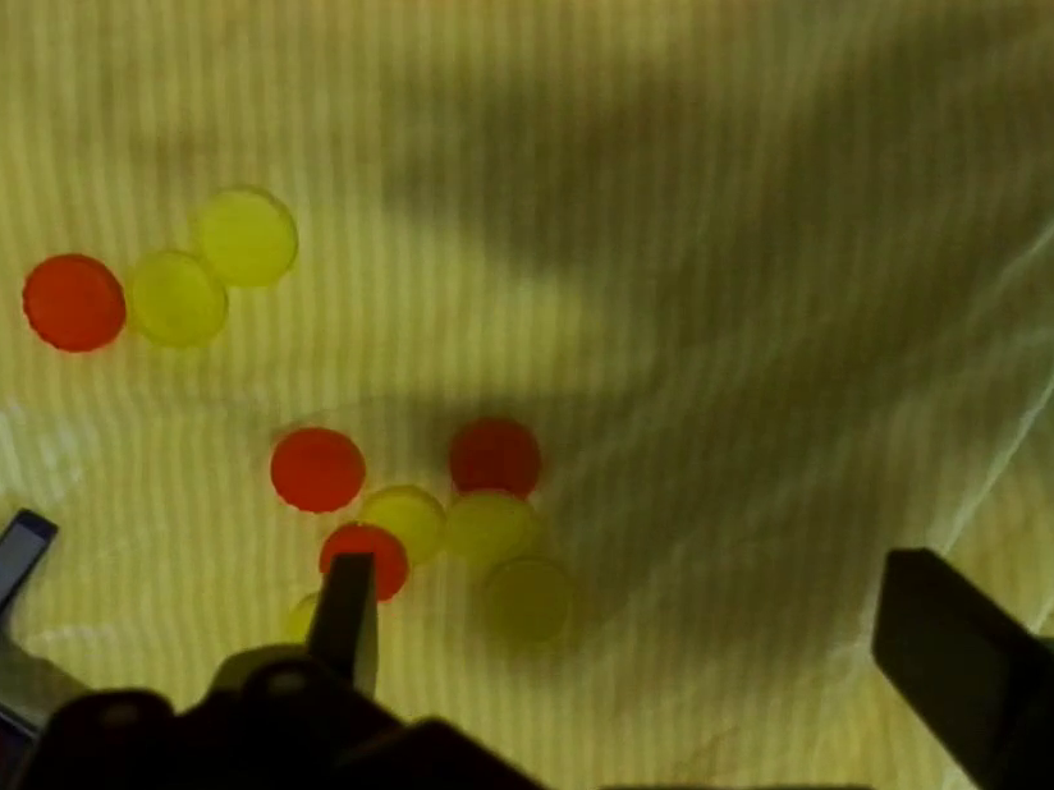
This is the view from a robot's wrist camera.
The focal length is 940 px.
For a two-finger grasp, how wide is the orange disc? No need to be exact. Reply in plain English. It measures about 34 millimetres.
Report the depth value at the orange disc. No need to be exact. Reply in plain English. Approximately 309 millimetres.
